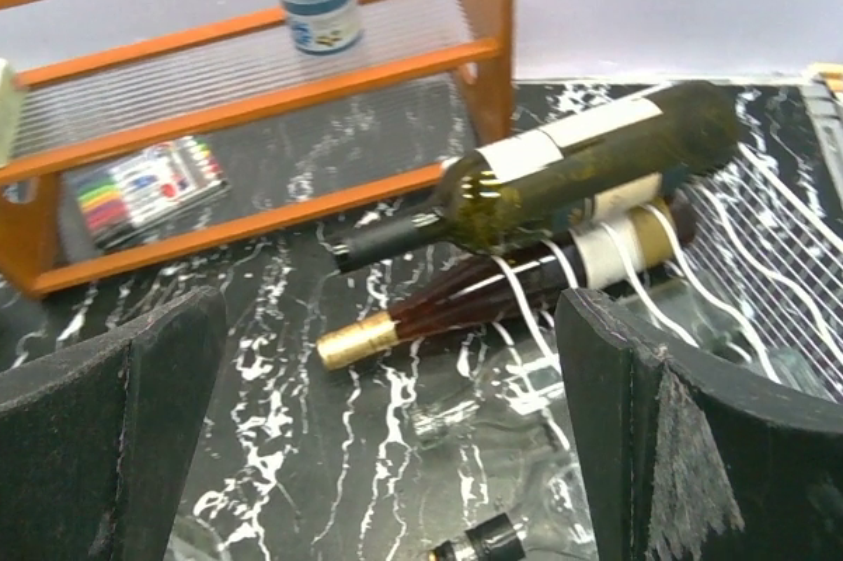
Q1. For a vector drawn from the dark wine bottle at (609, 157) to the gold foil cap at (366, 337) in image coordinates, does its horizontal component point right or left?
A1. Left

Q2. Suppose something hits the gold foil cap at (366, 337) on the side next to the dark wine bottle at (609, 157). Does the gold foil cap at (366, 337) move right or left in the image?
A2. Left

